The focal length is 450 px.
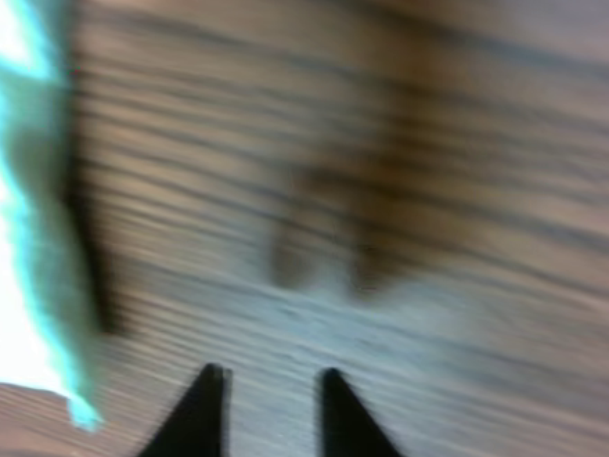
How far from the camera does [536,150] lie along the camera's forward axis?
8.7cm

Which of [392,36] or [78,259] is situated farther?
[78,259]

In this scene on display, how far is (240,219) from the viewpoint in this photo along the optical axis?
0.348 ft

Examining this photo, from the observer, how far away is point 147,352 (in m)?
0.132

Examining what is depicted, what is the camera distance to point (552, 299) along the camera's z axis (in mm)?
99

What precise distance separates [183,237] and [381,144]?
54mm

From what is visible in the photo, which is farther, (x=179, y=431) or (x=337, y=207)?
(x=337, y=207)

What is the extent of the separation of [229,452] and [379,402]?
56mm

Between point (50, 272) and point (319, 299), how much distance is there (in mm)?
64

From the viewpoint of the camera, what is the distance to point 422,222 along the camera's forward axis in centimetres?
9.7

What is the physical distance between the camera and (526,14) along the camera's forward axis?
7.8cm

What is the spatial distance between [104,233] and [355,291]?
0.067 m

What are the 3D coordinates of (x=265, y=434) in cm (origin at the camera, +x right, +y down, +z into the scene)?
(-1.2, 6.3, 13.6)

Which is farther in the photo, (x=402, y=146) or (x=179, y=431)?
(x=402, y=146)

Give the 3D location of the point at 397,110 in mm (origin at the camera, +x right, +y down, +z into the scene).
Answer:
(18, -23, 89)

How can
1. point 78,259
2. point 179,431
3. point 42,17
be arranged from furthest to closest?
1. point 78,259
2. point 42,17
3. point 179,431

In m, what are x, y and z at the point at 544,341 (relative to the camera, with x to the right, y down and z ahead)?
(0.054, 0.026, 0.104)

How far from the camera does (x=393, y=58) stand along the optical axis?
8.5 centimetres

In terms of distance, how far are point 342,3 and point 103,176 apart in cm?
6.9

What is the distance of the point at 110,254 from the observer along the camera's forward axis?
11.9 cm

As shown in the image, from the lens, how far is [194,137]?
0.099 metres

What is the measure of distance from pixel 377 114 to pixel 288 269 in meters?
0.042

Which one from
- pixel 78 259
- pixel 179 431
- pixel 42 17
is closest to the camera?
pixel 179 431
